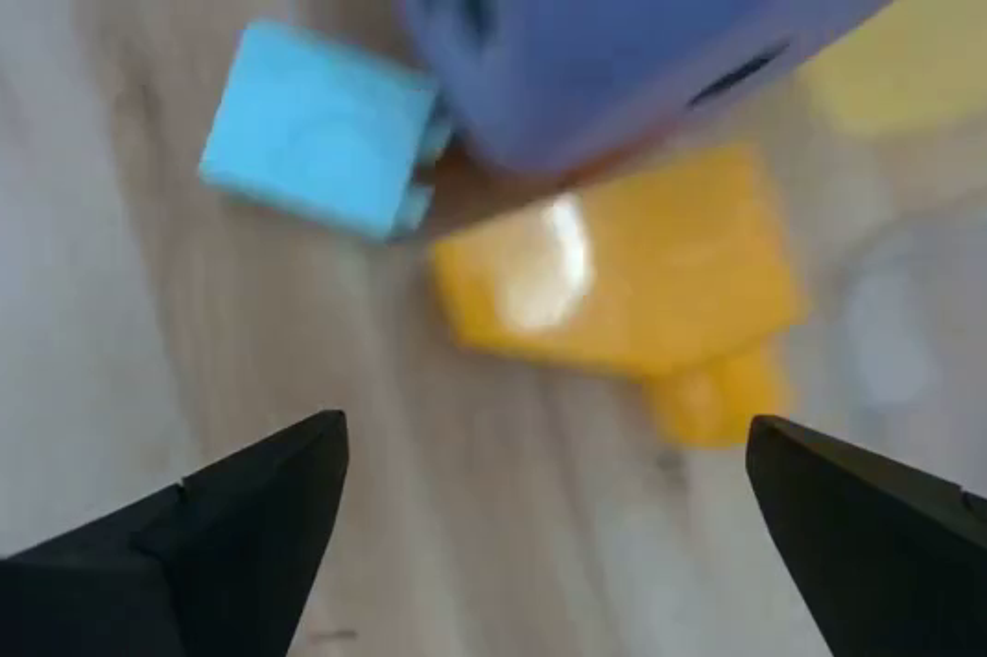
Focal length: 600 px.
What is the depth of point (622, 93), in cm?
8.2
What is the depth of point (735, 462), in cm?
14.4
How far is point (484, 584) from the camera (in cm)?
13.5
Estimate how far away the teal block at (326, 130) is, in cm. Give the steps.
True size ~ 3.9 cm
Edges: (224, 96), (416, 160)
Size in pixels = sqrt((416 - 224)**2 + (160 - 96)**2) = 202 px
Depth = focal length * true size / size in pixels = 600 * 3.9 / 202 = 11.6 cm
